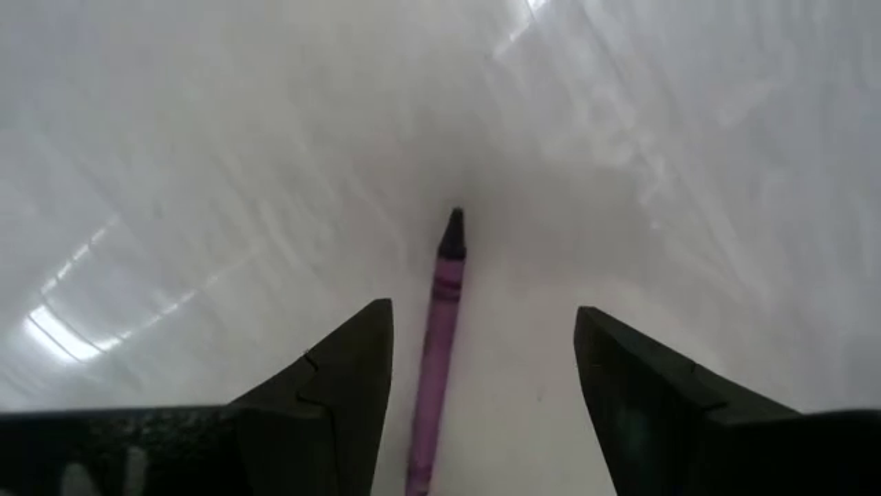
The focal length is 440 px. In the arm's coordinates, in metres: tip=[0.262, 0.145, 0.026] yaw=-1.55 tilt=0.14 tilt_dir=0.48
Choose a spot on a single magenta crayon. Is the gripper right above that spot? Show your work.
Single magenta crayon: pixel (438, 331)
Spot straight below the gripper: (487, 301)
Offset right in the image ≈ -0.014 m
Offset up in the image ≈ -0.009 m
Image right, in the arm's axes = (cos(yaw), sin(yaw)) = (cos(-1.55), sin(-1.55)) = (0.021, -1.000)
Image up, in the arm's axes = (-sin(yaw), cos(yaw)) = (1.000, 0.021)
Move = offset right × image right + offset up × image up = -0.014 × (0.021, -1.000) + (-0.009) × (1.000, 0.021) = (-0.009, 0.014) m
New position = tip + move = (0.262, 0.145) + (-0.009, 0.014) = (0.253, 0.159) m
Length of the move = √((-0.009)² + 0.014²) = 0.017 m
Lined up (within 0.02 m)? 0.017 < 0.02, so yes
